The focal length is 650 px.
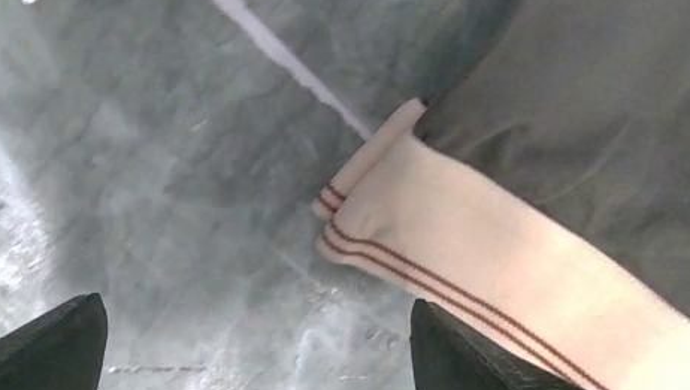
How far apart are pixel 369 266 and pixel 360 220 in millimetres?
14

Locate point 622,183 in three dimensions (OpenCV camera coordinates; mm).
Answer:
(71, -3, 173)

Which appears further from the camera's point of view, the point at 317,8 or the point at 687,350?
the point at 687,350

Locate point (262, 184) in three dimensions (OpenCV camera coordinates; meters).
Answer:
(-0.020, -0.002, 0.154)

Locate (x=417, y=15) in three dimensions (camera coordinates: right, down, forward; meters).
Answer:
(0.016, -0.040, 0.149)

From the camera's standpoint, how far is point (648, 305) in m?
0.172

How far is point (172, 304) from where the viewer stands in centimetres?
15.9

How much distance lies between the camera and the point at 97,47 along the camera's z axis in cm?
13.7

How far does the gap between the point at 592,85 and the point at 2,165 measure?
5.51 inches

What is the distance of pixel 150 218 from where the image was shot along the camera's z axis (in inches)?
5.93

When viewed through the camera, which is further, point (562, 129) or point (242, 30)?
point (562, 129)

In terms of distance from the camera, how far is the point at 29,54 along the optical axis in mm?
134

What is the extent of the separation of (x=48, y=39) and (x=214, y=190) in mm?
49

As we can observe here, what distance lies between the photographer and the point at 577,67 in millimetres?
161

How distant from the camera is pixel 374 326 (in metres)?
0.173

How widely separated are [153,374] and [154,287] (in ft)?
0.084

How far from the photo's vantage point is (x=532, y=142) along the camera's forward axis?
6.49 inches

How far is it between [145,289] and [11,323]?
0.035 metres

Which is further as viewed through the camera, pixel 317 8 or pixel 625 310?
pixel 625 310

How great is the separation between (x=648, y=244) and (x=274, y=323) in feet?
0.331

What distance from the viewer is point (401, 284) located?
16.4 cm
